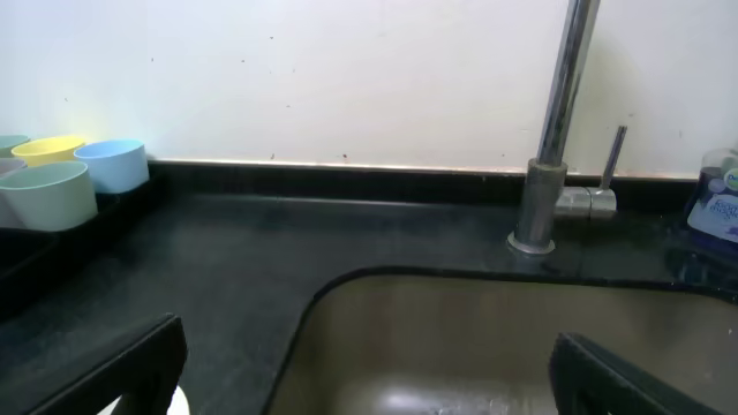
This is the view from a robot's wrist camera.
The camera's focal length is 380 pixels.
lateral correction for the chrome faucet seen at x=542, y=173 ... right: 164 mm
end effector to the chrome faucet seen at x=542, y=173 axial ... 271 mm
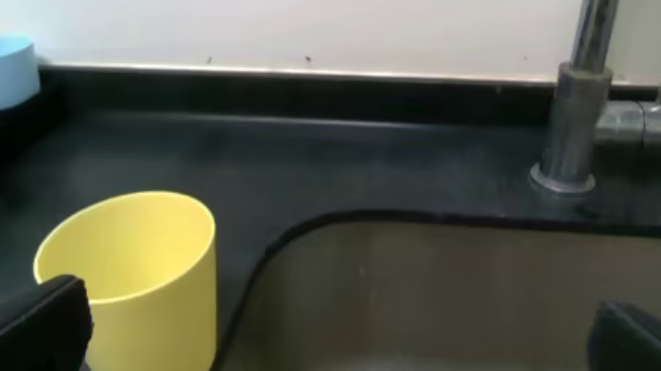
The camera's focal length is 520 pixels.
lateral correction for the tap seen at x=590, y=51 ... right: 172 mm
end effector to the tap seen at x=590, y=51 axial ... 281 mm
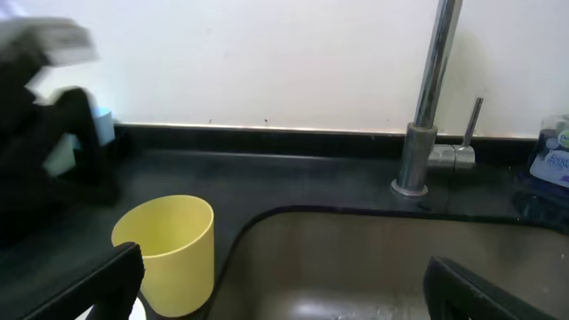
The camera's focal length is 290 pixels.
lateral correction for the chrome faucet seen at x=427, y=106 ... right: 172 mm
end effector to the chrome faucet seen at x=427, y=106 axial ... 281 mm
